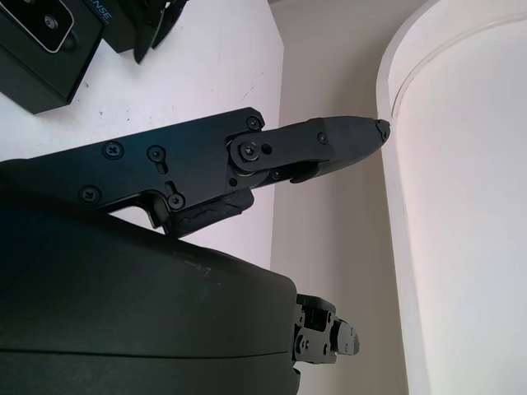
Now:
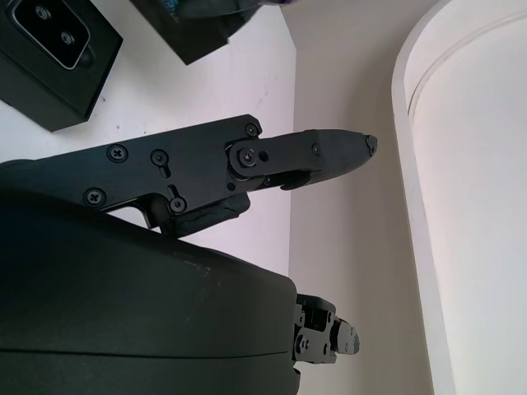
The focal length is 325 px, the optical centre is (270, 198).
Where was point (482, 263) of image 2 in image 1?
[458, 258]
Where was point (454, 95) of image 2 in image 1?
[436, 96]
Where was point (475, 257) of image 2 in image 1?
[451, 253]
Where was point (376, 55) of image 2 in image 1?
[363, 53]
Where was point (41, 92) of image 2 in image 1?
[23, 74]
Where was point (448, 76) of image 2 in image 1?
[432, 76]
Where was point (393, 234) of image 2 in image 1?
[373, 229]
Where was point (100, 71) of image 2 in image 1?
[84, 56]
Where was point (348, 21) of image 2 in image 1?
[337, 19]
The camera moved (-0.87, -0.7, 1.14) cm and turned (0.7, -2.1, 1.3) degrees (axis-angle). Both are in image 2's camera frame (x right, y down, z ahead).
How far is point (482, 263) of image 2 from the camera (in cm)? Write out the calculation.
Match in image 1: (458, 258)
Lens distortion: small
With the camera's turn undone = (458, 258) rotated by (-0.7, 2.1, -1.3) degrees = (476, 259)
Shift in x = 476 − 482 = -6 px, too small to triangulate
Estimated depth ≈ 71.9 cm
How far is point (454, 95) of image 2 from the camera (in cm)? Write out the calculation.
Match in image 1: (436, 96)
Lens distortion: small
With the camera's turn undone = (436, 96) rotated by (-0.7, 2.1, -1.3) degrees = (448, 94)
Shift in x = 448 − 454 = -6 px, too small to triangulate
Estimated depth ≈ 90.5 cm
